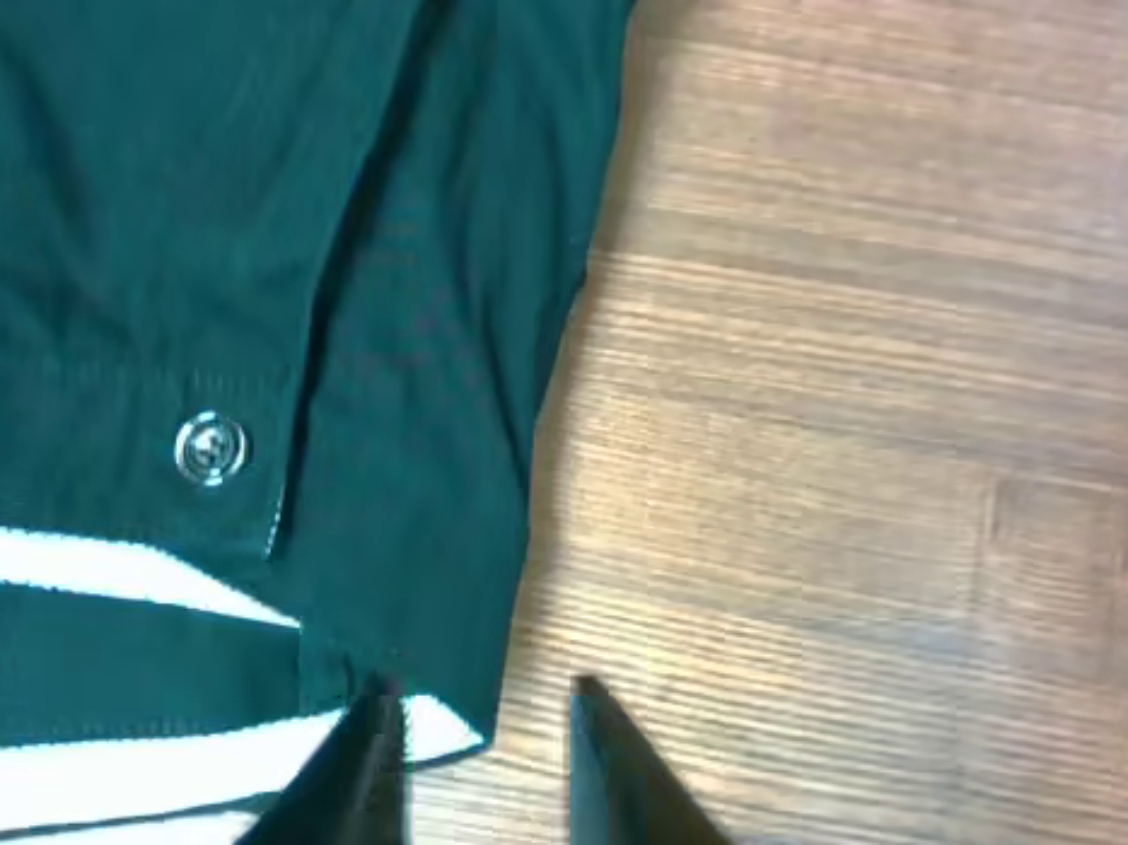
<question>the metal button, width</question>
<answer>14 mm.</answer>
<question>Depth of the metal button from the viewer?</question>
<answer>161 mm.</answer>
